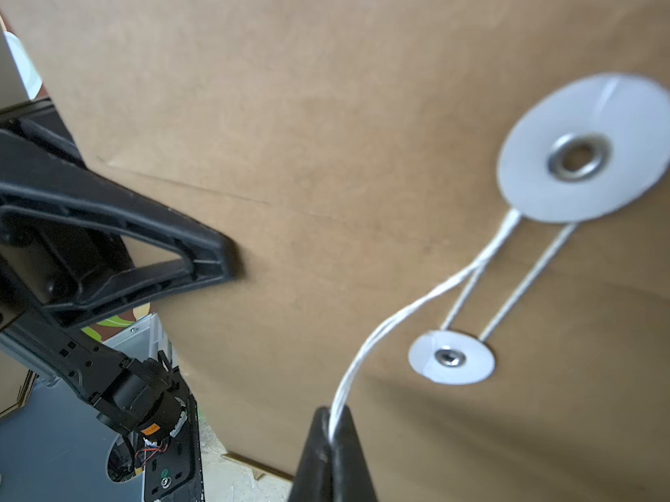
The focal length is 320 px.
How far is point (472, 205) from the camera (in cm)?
6.2
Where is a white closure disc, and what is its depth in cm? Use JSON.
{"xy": [613, 119], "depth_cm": 4.7}
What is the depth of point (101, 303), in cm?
11.1
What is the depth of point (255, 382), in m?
0.153
